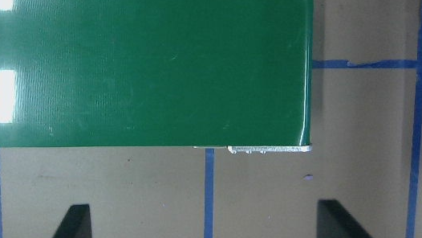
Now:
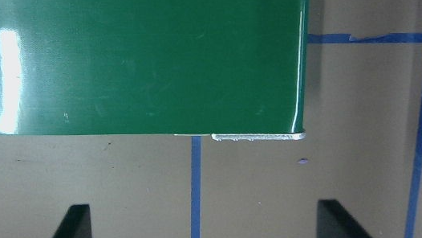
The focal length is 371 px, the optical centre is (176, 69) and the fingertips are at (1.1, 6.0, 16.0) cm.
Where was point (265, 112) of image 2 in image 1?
[275, 127]
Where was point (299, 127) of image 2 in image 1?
[307, 140]
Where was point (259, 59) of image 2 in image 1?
[270, 79]
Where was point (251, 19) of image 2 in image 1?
[262, 45]
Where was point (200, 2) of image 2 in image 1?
[217, 29]
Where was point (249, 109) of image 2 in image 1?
[262, 124]
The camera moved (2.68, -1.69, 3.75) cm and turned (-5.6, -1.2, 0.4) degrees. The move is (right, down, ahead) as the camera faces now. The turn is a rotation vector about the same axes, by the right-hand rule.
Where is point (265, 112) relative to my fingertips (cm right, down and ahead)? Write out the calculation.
In image 1: (275, 127)
Lens distortion: small
With the camera's turn undone = (275, 127) rotated by (5.6, 1.2, -0.4) degrees = (283, 90)
Parallax in y = 90 − 112 = -22 px
Pixels from centre = 90 − 69 = 21 px
Depth = (focal length × move down − pixels from centre × move ahead) / parallax = (371 × (-1.69) − 21 × 3.75) / (-22) = (-626.99 − 78.75) / (-22) = -705.74 / (-22) = 32.1 cm
Right of the camera = (x − centre x) × depth / focal length = (265 − 176) × 32.1 / 371 = 7.7 cm
Down from the camera = (y − centre y) × depth / focal length = (112 − 69) × 32.1 / 371 = 3.7 cm
Offset = (right, down, depth) − fingertips = (7.7, 3.7, 32.1) − (1.1, 6.0, 16.0) = (6.6, -2.3, 16.1) cm
Between the fingers? no
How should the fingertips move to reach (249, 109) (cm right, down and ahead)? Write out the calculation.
In image 1: (262, 124)
Lens distortion: small
With the camera's turn undone = (262, 124) rotated by (5.6, 1.2, -0.4) degrees = (270, 87)
Parallax in y = 87 − 109 = -22 px
Pixels from centre = 87 − 69 = 18 px
Depth = (focal length × move down − pixels from centre × move ahead) / parallax = (371 × (-1.69) − 18 × 3.75) / (-22) = (-626.99 − 67.5) / (-22) = -694.49 / (-22) = 31.6 cm
Right of the camera = (x − centre x) × depth / focal length = (249 − 176) × 31.6 / 371 = 6.2 cm
Down from the camera = (y − centre y) × depth / focal length = (109 − 69) × 31.6 / 371 = 3.4 cm
Offset = (right, down, depth) − fingertips = (6.2, 3.4, 31.6) − (1.1, 6.0, 16.0) = (5.1, -2.6, 15.6) cm
Between the fingers? no
